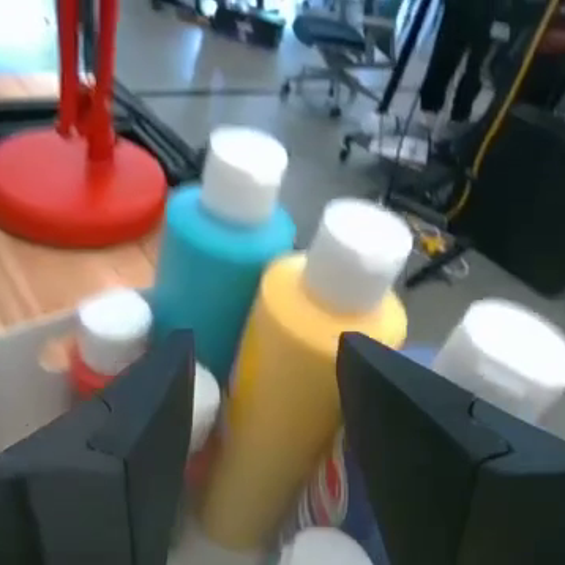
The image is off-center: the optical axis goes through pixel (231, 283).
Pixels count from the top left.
Q1. I need the 3D location of the small blue bottle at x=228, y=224 in the camera's coordinate frame (x right, y down, z forward). What is it in cm?
A1. (0.1, -2.0, 17.9)

